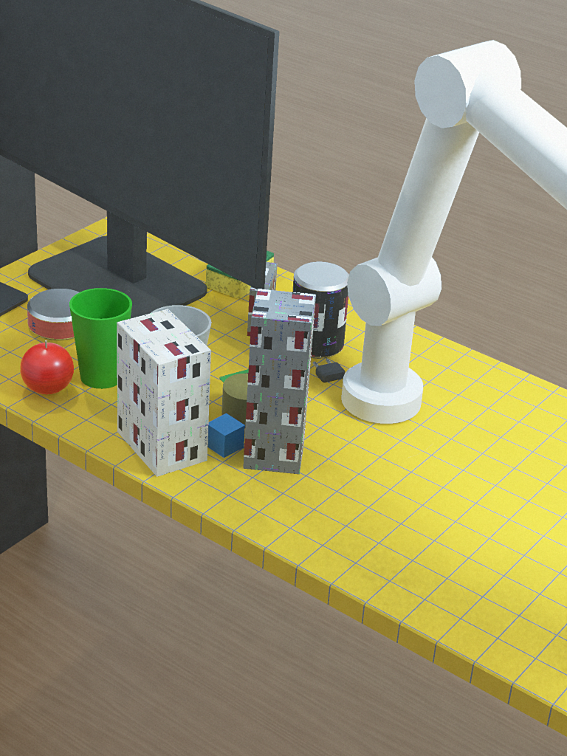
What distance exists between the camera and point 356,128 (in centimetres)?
446.5

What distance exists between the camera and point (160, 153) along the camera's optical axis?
190.2 cm

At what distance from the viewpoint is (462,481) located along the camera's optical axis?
1742 mm

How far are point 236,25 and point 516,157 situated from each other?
0.42 metres

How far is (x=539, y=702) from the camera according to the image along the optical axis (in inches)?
57.23

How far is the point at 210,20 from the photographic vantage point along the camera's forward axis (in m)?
1.75

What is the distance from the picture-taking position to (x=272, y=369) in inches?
65.26

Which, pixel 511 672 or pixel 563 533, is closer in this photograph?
pixel 511 672

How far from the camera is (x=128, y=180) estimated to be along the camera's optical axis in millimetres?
1970

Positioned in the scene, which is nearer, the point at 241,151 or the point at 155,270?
the point at 241,151

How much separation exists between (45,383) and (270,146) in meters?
0.40

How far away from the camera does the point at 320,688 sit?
2502 mm

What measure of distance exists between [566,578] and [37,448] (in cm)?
134.5

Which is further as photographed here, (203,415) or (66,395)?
(66,395)

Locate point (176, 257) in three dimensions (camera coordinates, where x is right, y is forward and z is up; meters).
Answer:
(-0.158, 2.158, 0.177)

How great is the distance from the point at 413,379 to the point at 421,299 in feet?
0.45

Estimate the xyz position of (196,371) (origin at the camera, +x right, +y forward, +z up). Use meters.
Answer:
(-0.099, 1.665, 0.007)

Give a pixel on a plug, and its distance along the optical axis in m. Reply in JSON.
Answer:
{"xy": [329, 371], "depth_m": 1.896}
